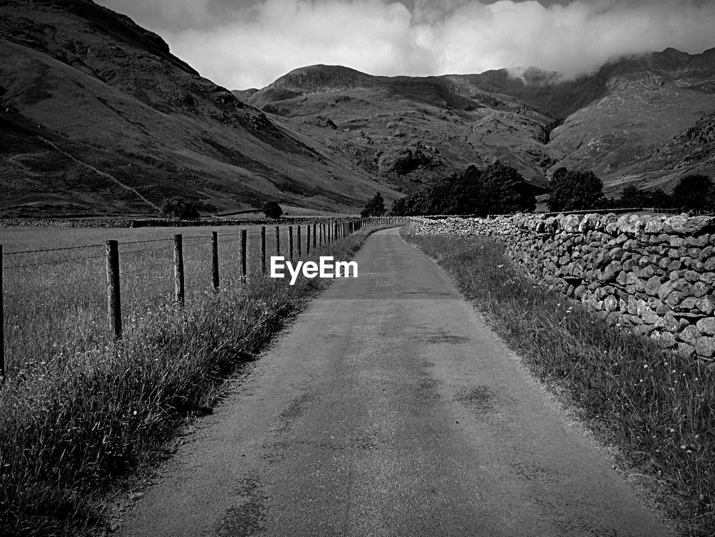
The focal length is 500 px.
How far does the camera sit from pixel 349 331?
9.06 m

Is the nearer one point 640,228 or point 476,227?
point 640,228

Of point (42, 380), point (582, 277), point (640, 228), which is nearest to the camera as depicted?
point (42, 380)

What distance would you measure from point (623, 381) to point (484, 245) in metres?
15.8

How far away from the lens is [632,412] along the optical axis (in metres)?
4.63

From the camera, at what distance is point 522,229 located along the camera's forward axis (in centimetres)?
1568

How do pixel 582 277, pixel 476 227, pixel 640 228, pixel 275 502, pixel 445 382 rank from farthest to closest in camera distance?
pixel 476 227
pixel 582 277
pixel 640 228
pixel 445 382
pixel 275 502

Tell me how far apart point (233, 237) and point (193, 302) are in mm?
30169

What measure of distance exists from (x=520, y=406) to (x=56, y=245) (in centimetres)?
2971

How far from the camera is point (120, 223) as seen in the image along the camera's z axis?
6335 cm

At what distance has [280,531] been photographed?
3250mm

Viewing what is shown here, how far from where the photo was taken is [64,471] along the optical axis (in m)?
3.74

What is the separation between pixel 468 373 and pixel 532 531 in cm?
334

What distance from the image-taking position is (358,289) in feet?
46.7

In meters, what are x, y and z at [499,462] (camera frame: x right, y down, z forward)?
(1.19, 1.63, 4.17)

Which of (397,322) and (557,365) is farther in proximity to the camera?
(397,322)

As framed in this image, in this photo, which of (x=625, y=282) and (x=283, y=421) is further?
(x=625, y=282)

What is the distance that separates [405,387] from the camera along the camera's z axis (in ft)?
19.8

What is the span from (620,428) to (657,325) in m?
2.84

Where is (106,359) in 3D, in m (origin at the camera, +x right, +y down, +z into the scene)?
(-2.72, 0.99, 5.47)

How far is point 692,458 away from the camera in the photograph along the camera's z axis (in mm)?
3638

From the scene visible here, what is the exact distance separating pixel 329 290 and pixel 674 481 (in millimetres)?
11079

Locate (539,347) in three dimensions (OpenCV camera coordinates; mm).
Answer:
(2558, 1115, 6988)
